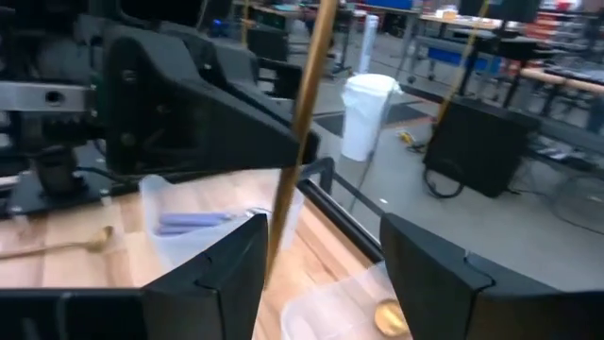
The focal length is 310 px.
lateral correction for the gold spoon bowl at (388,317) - Right
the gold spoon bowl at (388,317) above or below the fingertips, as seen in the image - Below
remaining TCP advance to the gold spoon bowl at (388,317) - 7in
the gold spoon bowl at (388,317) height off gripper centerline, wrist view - 9in down
